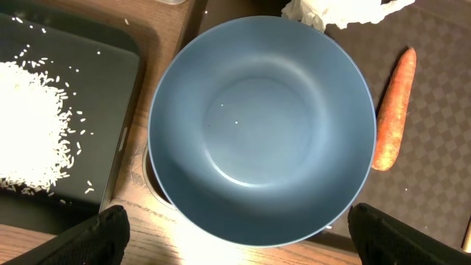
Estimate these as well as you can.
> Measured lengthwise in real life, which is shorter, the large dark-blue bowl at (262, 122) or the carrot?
carrot
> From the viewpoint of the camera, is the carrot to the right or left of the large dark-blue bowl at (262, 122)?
right
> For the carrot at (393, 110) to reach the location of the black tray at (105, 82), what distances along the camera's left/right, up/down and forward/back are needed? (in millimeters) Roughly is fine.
292 to the left, 28 up, 8 back
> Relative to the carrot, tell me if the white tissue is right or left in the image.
left
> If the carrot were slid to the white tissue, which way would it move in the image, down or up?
up
